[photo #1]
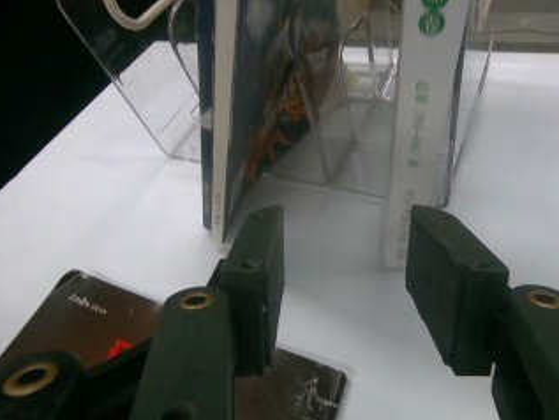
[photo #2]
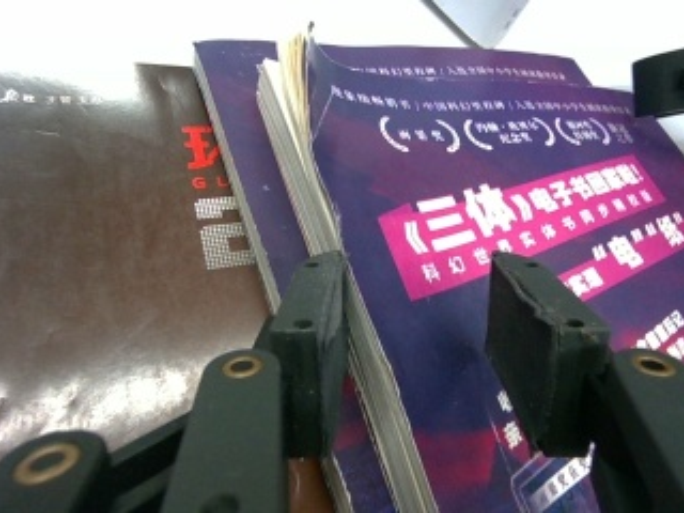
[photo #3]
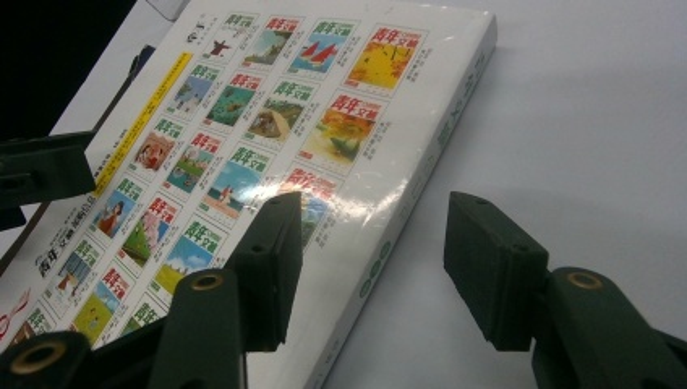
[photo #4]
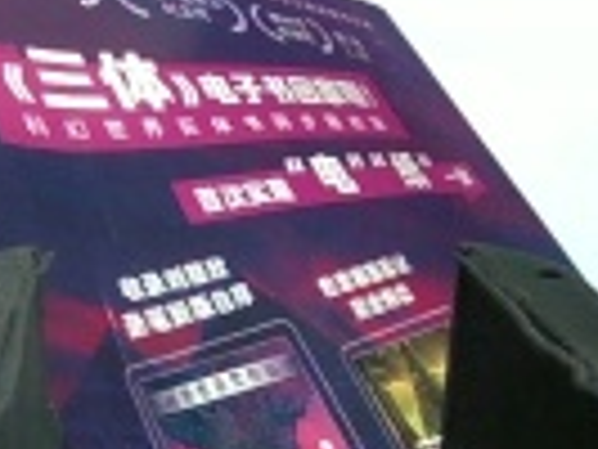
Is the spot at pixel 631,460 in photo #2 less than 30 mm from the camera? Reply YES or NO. NO
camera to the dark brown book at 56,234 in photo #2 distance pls 117 mm
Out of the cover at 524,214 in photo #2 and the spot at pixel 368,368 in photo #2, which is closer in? The spot at pixel 368,368 in photo #2
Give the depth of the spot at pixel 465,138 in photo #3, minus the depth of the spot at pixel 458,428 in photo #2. 35 mm
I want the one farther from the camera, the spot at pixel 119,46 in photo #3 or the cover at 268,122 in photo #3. The spot at pixel 119,46 in photo #3
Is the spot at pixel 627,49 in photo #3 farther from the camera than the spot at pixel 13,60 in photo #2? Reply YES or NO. NO
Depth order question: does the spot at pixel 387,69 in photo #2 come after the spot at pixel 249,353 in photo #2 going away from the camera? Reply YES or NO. YES
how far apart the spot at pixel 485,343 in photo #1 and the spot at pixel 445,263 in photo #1 15 mm
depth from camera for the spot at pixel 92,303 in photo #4 151 mm
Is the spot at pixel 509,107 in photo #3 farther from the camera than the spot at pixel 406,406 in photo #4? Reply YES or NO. NO
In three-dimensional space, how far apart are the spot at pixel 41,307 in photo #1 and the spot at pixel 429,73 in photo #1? 281 mm
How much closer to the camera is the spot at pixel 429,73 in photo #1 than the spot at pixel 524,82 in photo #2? 73 mm
